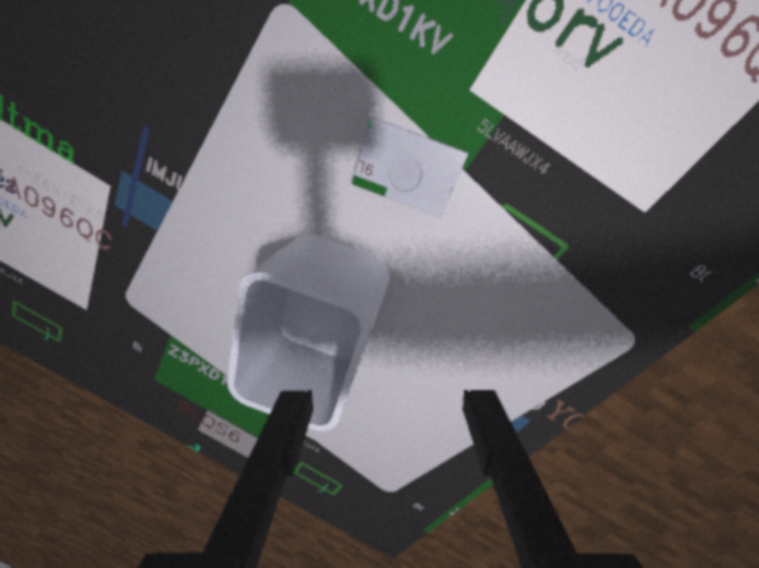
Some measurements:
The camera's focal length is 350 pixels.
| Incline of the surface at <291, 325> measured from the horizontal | 0° |
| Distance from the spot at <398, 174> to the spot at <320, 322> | 15.9 centimeters |
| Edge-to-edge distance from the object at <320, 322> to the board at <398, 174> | 5.3 centimeters |
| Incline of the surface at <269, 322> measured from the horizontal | 90° |
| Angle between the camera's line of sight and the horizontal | 63° |
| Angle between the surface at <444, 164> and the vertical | 90° |
